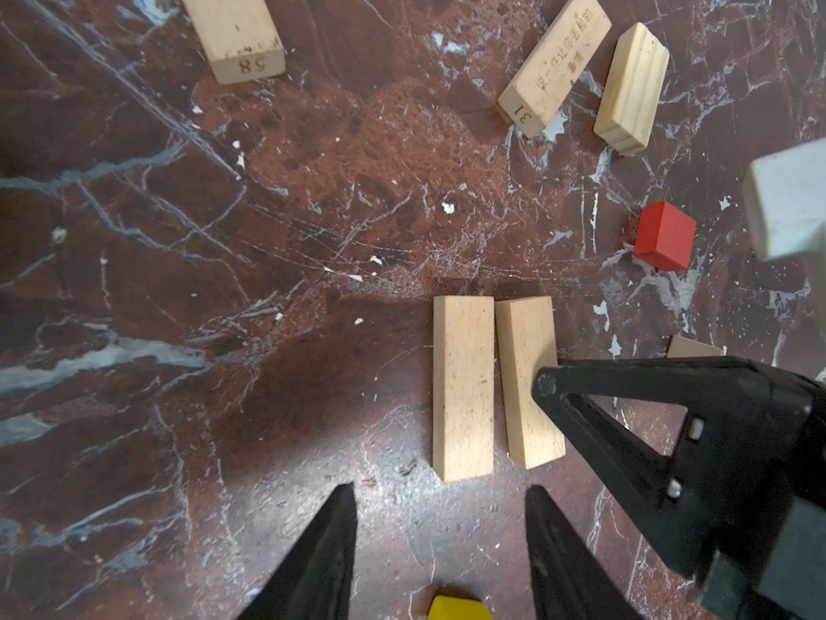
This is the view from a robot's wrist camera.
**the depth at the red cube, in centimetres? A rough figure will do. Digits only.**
20

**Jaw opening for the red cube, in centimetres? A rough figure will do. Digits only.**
3

